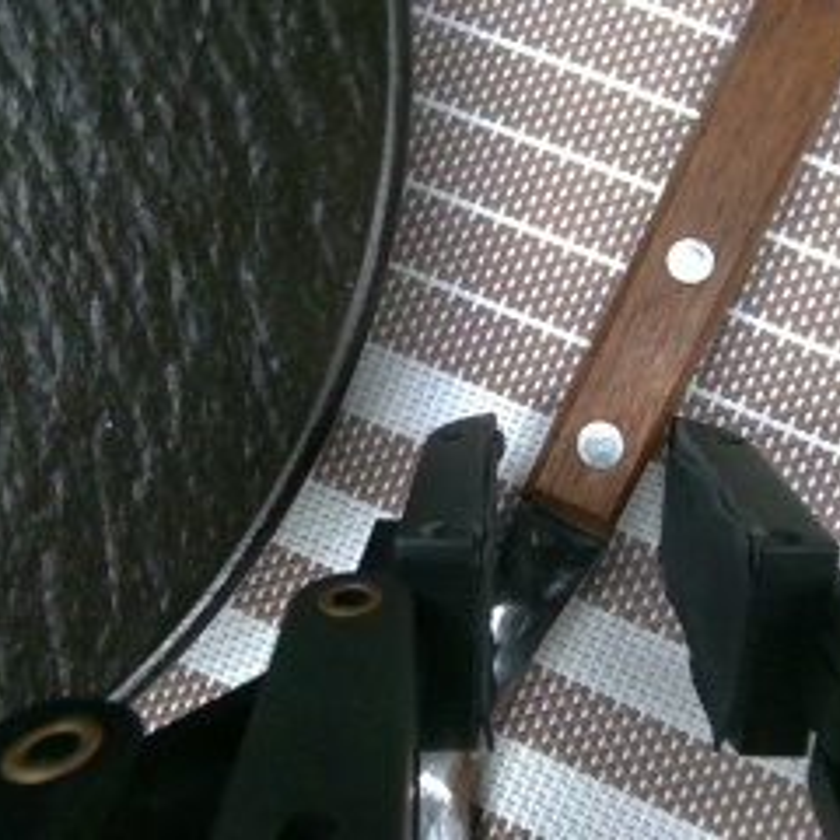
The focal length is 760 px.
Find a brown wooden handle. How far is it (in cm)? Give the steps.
Pixel: (771, 96)
Edges: (650, 226), (747, 273)
Span in the image = sqrt((747 - 650)**2 + (273 - 226)**2) = 108 px
Real span ~ 1.3 cm
Depth = focal length * real span / span in the image = 760 * 1.3 / 108 = 9.1 cm
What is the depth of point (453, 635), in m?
0.07
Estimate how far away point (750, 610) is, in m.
0.07
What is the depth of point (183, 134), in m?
0.11
